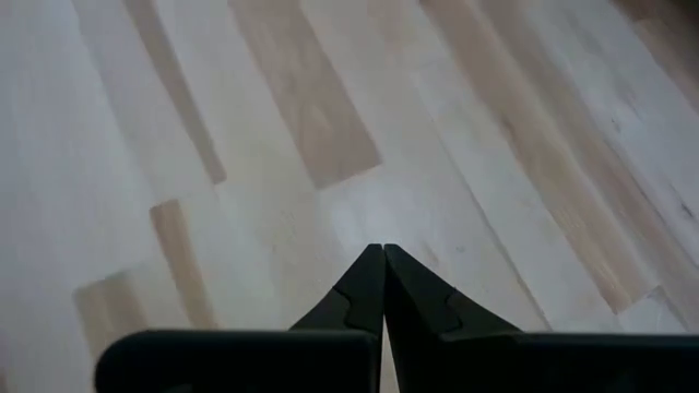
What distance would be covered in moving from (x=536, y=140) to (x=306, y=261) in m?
0.176

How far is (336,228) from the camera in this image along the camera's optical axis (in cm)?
19.6

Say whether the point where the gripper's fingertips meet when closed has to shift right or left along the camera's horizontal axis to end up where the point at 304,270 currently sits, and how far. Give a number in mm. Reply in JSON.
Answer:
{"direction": "left", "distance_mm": 35}

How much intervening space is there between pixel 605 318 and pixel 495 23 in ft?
0.714

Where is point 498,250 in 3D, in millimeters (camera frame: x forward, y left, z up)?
(210, -87, -31)

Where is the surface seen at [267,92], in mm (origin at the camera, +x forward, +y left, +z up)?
(214, 51, 65)

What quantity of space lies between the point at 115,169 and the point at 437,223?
0.178m

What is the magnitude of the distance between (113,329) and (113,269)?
28 mm

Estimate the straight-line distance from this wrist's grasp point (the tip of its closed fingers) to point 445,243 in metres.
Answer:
0.105

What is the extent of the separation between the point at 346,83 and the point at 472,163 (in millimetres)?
95

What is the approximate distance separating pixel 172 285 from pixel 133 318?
0.069ft

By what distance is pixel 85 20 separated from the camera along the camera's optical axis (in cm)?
20.7

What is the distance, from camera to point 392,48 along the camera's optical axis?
243mm

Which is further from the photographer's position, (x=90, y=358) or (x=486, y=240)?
(x=486, y=240)

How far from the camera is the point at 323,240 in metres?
0.192

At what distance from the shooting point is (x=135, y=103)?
0.197m

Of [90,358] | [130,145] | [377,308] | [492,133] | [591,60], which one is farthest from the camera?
[591,60]

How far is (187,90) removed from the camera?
205 mm

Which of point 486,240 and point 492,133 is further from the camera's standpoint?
point 492,133

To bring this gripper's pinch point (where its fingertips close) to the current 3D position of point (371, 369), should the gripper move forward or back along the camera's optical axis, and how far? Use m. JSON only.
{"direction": "back", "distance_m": 0.072}

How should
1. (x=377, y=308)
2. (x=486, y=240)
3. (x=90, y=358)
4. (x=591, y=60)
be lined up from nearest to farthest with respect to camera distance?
(x=377, y=308) < (x=90, y=358) < (x=486, y=240) < (x=591, y=60)

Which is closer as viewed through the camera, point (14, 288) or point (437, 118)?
point (14, 288)

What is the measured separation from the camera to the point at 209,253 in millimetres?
179

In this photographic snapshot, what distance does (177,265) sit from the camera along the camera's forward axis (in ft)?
0.573

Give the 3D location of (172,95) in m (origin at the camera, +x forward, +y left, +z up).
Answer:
(0.202, 0.103, 0.059)

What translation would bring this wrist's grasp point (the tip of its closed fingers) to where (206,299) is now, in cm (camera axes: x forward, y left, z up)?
(6.3, 8.1, -3.1)

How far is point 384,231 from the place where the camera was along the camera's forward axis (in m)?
0.201
